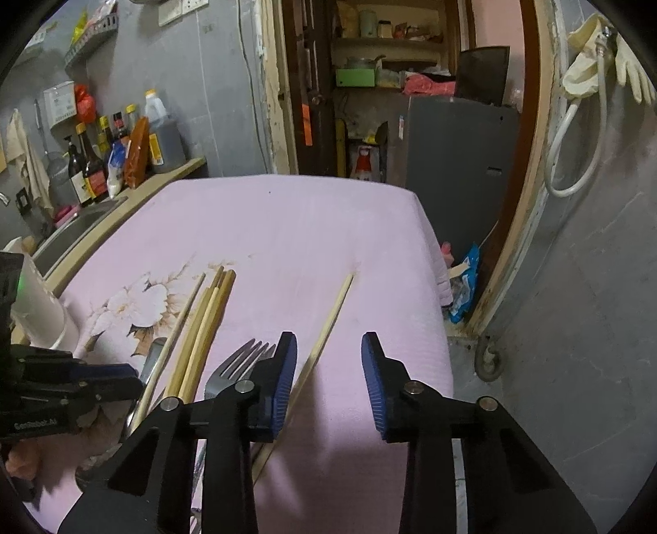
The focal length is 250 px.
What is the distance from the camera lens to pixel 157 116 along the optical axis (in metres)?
0.453

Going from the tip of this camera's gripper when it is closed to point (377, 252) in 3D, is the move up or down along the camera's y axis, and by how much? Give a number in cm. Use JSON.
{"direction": "up", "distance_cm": 5.7}

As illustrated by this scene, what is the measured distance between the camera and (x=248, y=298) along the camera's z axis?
20.0cm

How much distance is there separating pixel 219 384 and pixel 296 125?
67.1 centimetres

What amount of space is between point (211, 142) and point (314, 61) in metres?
0.834

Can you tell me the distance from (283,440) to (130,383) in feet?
0.393

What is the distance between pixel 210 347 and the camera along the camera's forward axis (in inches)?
6.57

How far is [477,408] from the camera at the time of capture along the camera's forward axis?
0.206 ft

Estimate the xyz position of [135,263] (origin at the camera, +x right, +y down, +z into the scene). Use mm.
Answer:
(-238, -13, 249)

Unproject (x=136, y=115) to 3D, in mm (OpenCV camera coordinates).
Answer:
(-597, -503, 505)

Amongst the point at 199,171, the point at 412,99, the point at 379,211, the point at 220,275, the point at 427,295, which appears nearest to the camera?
the point at 427,295

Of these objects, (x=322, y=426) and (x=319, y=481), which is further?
(x=322, y=426)

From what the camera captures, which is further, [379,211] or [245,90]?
[245,90]

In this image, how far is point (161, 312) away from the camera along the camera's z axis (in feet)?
0.630

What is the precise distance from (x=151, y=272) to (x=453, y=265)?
1.179 m

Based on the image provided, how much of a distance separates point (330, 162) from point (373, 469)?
1.425 meters

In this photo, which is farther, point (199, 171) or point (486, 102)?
point (486, 102)

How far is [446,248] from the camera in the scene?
105.7 centimetres

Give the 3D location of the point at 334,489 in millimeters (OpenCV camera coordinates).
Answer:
(4, 109, 94)

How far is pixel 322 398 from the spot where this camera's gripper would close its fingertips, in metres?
0.036

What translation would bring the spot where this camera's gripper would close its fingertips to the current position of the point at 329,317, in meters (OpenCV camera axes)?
(0.001, -0.005, 0.051)

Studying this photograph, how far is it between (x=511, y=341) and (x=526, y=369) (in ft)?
0.472

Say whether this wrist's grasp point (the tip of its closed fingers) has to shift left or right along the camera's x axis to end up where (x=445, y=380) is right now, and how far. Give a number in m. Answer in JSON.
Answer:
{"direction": "right", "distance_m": 0.074}

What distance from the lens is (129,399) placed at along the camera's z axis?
12.5 cm

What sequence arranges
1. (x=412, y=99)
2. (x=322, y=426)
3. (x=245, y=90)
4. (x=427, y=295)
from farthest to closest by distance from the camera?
(x=412, y=99) > (x=245, y=90) > (x=427, y=295) > (x=322, y=426)

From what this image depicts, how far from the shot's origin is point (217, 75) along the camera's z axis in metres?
0.444

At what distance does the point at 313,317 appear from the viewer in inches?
7.15
